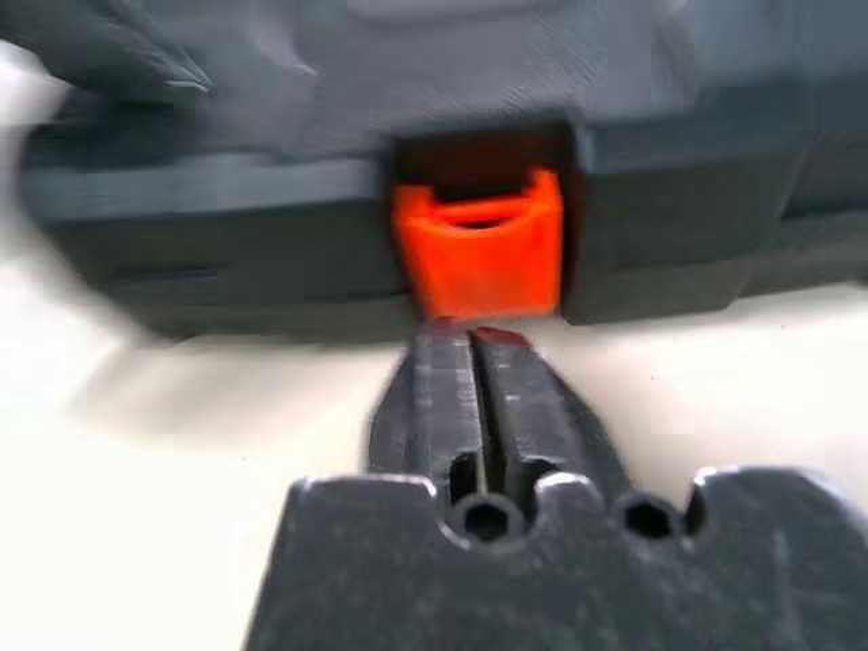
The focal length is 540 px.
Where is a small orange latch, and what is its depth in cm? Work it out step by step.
Pixel: (483, 258)
Edge pixels: (404, 258), (562, 239)
Size in the image = √((562 - 404)² + (258 - 239)²) = 159 px
Real size ≈ 3.1 cm
Depth = focal length × real size / size in the image = 540 × 3.1 / 159 = 10.5 cm
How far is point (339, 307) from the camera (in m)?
0.116
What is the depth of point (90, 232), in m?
0.108
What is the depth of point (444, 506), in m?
0.060
